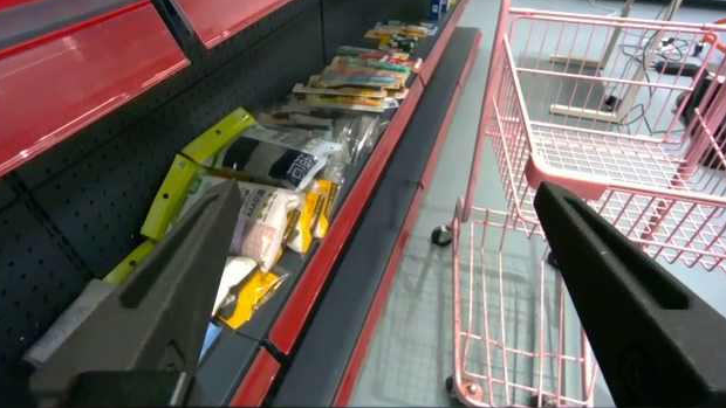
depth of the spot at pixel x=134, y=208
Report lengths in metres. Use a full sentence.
The spot at pixel x=134, y=208 has a depth from the camera of 0.641 m.
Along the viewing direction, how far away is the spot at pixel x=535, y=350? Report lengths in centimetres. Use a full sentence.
The z-distance from the camera to the spot at pixel x=535, y=350 is 101.8 cm.
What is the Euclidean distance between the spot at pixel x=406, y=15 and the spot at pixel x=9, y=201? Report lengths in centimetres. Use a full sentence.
In the real scene, the spot at pixel x=406, y=15 and the spot at pixel x=9, y=201 are separated by 133.8 cm, point to point.
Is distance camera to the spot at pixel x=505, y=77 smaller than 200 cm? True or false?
true
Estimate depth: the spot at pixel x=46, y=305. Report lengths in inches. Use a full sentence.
In this image, the depth of the spot at pixel x=46, y=305 is roughly 20.7 in.
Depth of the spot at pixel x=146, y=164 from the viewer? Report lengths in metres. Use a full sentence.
The spot at pixel x=146, y=164 appears at a camera distance of 0.649 m.
